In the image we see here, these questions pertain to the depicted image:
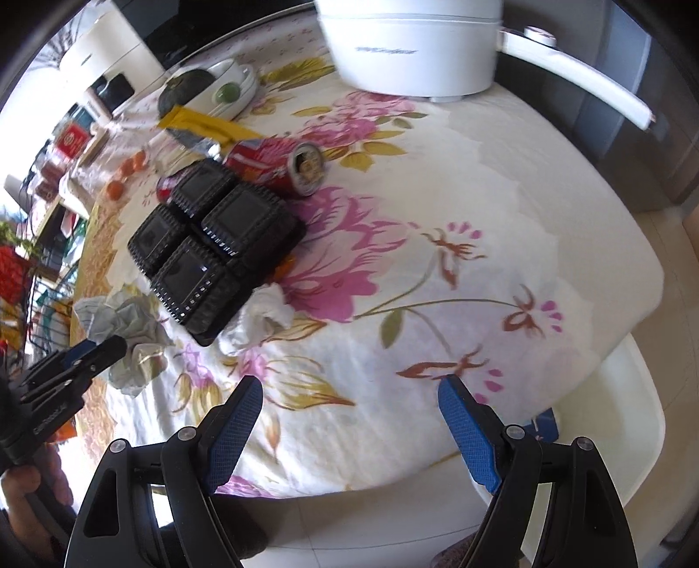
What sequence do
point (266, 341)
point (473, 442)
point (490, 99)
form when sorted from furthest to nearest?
1. point (490, 99)
2. point (266, 341)
3. point (473, 442)

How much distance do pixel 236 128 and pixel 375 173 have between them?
16.2 centimetres

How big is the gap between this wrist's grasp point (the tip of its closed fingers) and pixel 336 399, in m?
0.04

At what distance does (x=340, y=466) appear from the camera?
0.487 ft

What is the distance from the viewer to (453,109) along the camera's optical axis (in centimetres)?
22.7

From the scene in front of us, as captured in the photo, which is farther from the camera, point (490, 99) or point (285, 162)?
point (490, 99)

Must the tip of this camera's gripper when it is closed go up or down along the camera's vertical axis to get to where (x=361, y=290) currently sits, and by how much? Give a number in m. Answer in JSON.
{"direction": "up", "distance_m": 0.048}

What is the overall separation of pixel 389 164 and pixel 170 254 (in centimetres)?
19.2

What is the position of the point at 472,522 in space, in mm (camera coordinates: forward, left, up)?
(345, -227, -402)

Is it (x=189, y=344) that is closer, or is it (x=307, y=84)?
(x=189, y=344)

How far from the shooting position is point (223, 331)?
0.16 metres

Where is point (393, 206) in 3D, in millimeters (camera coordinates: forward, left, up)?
(198, -33, 78)

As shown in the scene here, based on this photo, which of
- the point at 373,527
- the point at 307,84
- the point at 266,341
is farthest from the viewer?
the point at 373,527

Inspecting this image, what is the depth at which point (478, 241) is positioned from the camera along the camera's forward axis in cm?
17.6

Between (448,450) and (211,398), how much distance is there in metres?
0.18

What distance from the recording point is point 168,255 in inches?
5.90

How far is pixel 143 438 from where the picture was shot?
186 millimetres

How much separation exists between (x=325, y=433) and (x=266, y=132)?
32.7 cm

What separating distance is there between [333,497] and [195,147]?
56.9 centimetres

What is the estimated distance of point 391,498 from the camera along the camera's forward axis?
392 millimetres

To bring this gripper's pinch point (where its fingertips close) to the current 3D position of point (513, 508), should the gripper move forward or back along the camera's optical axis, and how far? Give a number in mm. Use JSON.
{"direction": "back", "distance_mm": 88}

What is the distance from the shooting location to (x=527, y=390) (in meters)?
0.14

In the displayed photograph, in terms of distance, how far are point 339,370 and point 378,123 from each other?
24.6cm

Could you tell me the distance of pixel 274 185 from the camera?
0.19m

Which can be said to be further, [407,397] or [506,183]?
[506,183]

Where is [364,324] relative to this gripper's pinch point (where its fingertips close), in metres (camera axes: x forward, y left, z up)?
(0.045, -0.007, 0.025)

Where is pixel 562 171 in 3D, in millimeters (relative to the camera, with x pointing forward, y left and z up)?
(179, -208, 134)
